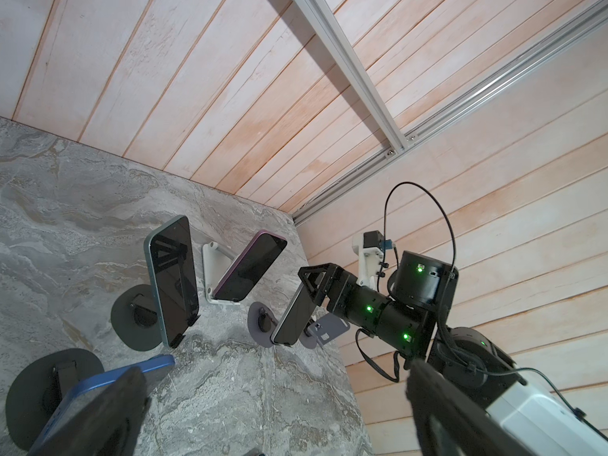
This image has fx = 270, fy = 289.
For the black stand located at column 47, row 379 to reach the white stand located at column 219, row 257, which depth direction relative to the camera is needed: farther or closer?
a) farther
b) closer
a)

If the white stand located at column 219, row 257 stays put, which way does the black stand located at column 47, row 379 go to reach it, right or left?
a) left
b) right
b)

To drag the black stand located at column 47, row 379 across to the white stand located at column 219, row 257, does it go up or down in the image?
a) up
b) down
a)

